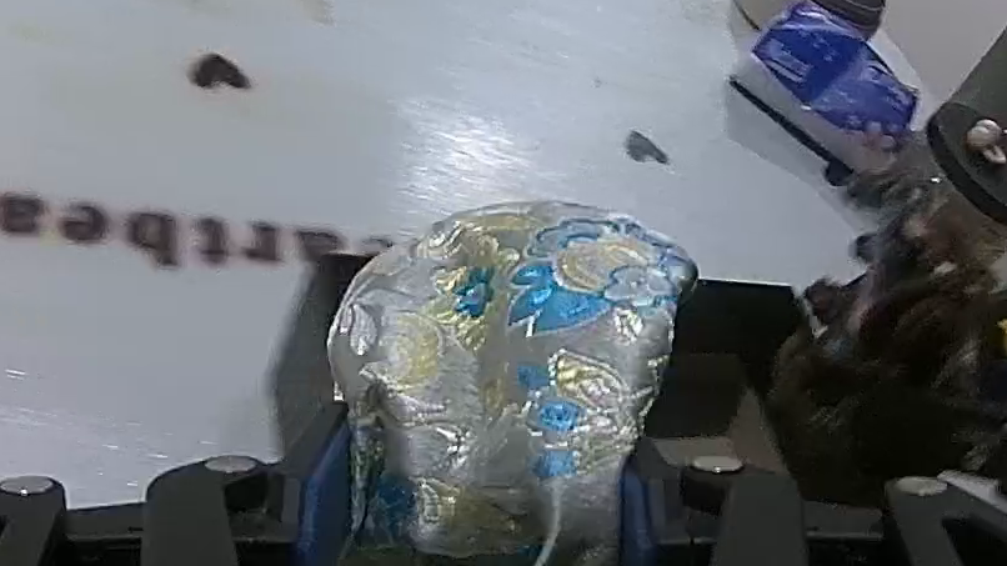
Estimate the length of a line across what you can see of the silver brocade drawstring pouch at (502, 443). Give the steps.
Physical span ≈ 4.0 cm
Edge pixels: (349, 413), (621, 467)
Span in the image = sqrt((621 - 349)^2 + (467 - 413)^2) = 277 px
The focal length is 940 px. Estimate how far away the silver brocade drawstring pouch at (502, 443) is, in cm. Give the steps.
Distance = focal length * physical span / span in the image = 940 * 4.0 / 277 = 13.6 cm
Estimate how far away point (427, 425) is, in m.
0.131
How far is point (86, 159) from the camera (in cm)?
36.1
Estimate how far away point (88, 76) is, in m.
0.391
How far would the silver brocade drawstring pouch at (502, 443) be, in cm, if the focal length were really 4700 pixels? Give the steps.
Distance = focal length * physical span / span in the image = 4700 * 4.0 / 277 = 67.9 cm
